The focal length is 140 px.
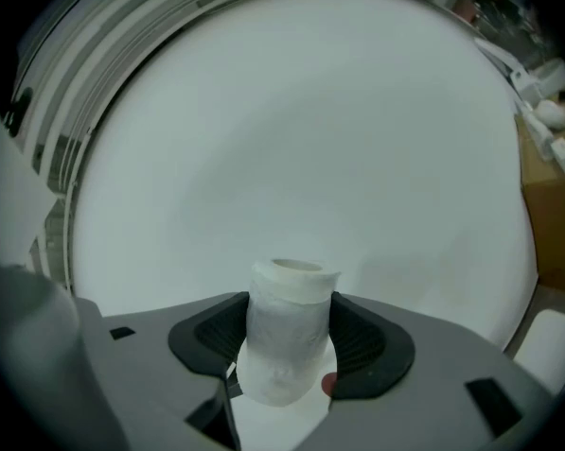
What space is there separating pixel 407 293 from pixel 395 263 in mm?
56

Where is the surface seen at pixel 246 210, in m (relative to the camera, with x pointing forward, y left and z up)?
(0.200, 0.051, 0.021)

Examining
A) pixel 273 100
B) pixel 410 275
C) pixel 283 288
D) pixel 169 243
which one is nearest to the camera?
pixel 283 288

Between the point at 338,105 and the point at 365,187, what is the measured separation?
0.465 ft

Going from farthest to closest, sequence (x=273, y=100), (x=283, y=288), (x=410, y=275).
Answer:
(x=273, y=100) > (x=410, y=275) > (x=283, y=288)

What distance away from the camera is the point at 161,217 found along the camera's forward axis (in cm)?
23.1

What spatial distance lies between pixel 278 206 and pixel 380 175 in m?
0.150

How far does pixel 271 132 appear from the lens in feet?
0.634

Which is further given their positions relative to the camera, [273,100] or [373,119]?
[273,100]

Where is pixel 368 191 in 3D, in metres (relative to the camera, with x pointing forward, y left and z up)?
(0.170, -0.116, 0.046)

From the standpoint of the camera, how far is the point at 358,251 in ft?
0.567

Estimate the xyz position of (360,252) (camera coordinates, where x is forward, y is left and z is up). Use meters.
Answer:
(0.172, -0.102, -0.037)

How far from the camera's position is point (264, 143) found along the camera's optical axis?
19.5 centimetres

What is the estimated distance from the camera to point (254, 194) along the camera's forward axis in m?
0.198

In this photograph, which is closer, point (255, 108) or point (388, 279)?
point (388, 279)

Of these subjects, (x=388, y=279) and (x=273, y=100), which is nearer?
(x=388, y=279)

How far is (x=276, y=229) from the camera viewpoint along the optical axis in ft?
0.630

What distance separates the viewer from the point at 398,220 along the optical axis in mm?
163

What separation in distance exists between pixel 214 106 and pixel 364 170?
0.293 metres

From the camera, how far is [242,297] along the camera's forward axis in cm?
9.7

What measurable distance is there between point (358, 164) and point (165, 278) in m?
0.391

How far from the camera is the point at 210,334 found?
0.062 m

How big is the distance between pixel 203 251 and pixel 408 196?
12.67 inches
